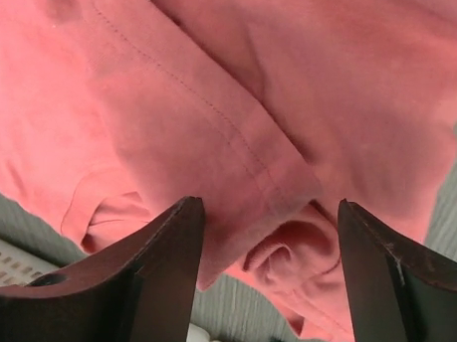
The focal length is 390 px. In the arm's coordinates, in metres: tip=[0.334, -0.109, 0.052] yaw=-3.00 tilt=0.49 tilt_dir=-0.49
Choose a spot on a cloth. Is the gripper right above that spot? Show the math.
Cloth: at (274, 71)
Spot straight below the gripper: (270, 208)
Offset right in the image ≈ -0.007 m
Offset up in the image ≈ 0.046 m
Image right, in the arm's axes = (cos(yaw), sin(yaw)) = (cos(-3.00), sin(-3.00)) = (-0.990, -0.141)
Image up, in the arm's axes = (-sin(yaw), cos(yaw)) = (0.141, -0.990)
Move = offset right × image right + offset up × image up = -0.007 × (-0.990, -0.141) + 0.046 × (0.141, -0.990) = (0.013, -0.045) m
Goal = tip + move = (0.334, -0.109) + (0.013, -0.045) = (0.347, -0.154) m
Length of the move = √(0.013² + (-0.045)²) = 0.047 m
Lined up (within 0.02 m)? 0.047 ≥ 0.02, so no
